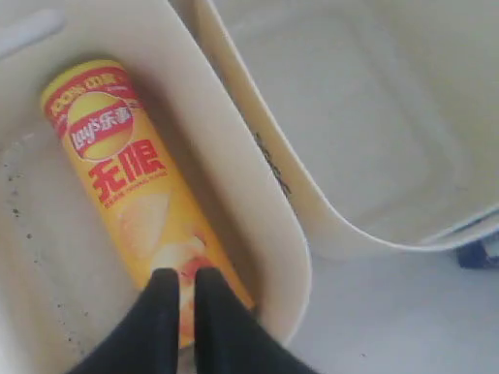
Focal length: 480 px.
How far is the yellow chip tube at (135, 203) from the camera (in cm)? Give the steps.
Actual size ~ 6.2 cm
Edge pixels: (103, 221), (184, 178)
Apparent size = sqrt((184 - 103)**2 + (221 - 178)**2) = 92 px
Depth = focal length * actual size / apparent size = 480 * 6.2 / 92 = 32.3 cm
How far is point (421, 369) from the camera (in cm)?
36.0
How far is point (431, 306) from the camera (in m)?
0.37
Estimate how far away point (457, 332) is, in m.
0.36
